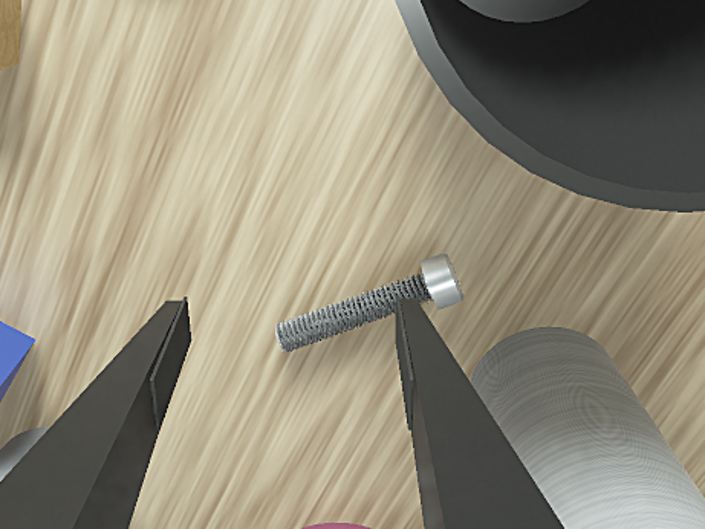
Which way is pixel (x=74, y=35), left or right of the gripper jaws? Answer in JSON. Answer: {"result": "left"}
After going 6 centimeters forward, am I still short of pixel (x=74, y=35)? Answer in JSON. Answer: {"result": true}
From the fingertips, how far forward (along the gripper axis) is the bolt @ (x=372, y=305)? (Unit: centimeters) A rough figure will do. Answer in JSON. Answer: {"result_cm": 6}
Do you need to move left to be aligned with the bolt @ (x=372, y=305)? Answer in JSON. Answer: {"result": false}
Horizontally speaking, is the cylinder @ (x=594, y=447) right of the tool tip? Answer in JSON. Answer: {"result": true}
